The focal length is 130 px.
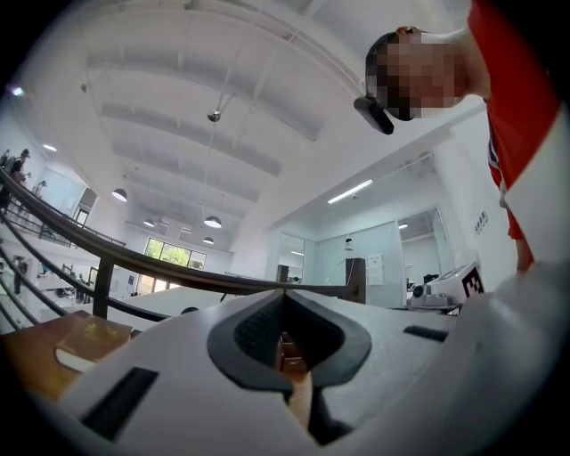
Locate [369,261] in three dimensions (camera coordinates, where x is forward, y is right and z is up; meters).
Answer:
(2.872, 2.041, -0.843)

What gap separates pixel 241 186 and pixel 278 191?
1.652 metres

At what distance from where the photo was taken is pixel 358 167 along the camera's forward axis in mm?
1433

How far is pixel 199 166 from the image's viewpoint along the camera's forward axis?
11.212 feet

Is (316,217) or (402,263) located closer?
(402,263)

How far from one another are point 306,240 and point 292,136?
3.049m

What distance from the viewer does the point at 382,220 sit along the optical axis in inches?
111.93

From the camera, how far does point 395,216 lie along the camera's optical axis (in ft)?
8.501

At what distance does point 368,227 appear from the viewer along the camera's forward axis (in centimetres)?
310.3

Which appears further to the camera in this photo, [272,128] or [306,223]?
[306,223]

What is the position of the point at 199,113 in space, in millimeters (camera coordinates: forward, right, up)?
(2047, -1804, 2395)

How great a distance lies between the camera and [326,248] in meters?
4.101

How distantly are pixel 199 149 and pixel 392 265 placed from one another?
17.732ft

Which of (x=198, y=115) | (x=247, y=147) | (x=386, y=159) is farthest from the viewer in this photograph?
(x=247, y=147)

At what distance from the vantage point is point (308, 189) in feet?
7.379

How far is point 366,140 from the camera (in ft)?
4.530

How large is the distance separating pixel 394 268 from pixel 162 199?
804.0cm

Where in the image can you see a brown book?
(89, 343)
